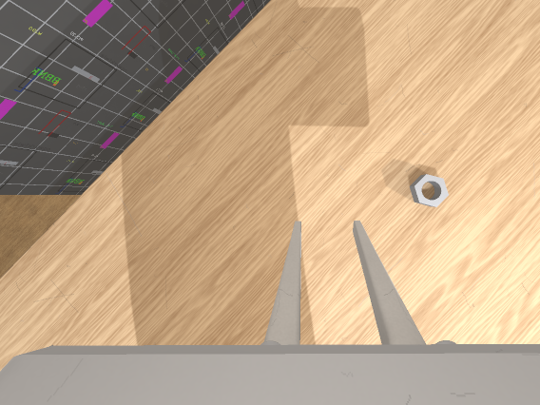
Prompt: If the gripper moves 0.07 meters in the direction it points, is it still short of the nut at [437, 186], or not? (Y/N)
Response: Y.

Prompt: For the next grasp on the nut at [437, 186], shift left or shift right?
Response: Right.

Prompt: What's the distance to point [420, 297] from the camera position?
Response: Approximately 0.236 meters.

Prompt: Determine the lateral and vertical displacement of the end effector required to align it with point [150, 233] in the gripper's own frame.
Response: Left by 0.159 meters; down by 0.091 meters.

